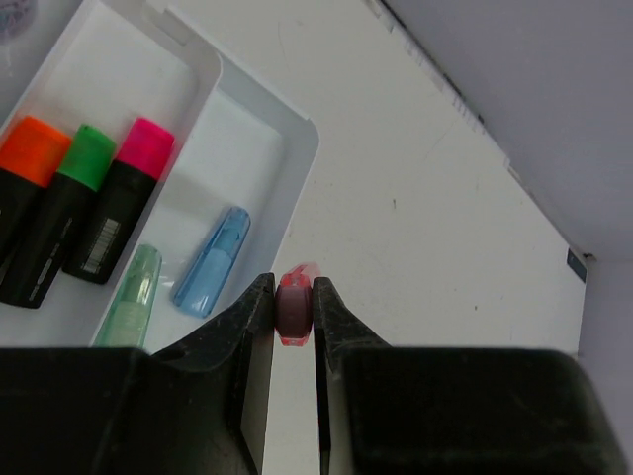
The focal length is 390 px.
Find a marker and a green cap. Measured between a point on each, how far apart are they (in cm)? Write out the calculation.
Marker: at (69, 197), depth ≈ 21.3 cm
Green cap: at (89, 155), depth ≈ 21.9 cm
Difference in the image plane ≈ 2.5 cm
Depth difference = 21.9 − 21.3 = 0.6 cm
Total distance = √(difference in the image plane² + depth difference²) = √(2.5² + 0.6²) = 2.6 cm
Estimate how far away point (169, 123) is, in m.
0.267
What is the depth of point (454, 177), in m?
0.486
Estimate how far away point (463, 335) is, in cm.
49.0
